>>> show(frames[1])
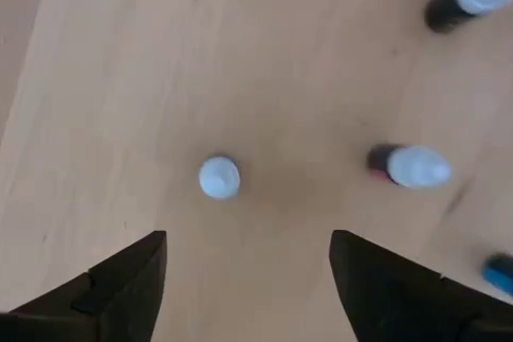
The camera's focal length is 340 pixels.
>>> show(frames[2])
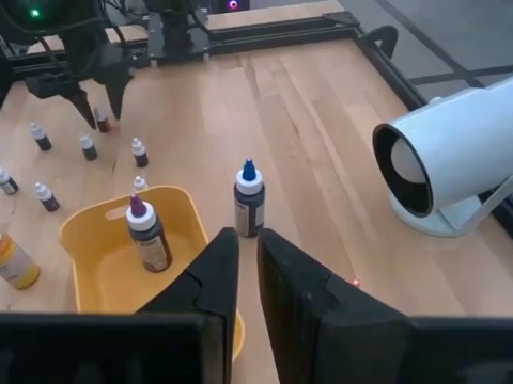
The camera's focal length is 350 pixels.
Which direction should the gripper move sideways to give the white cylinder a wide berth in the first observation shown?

Left

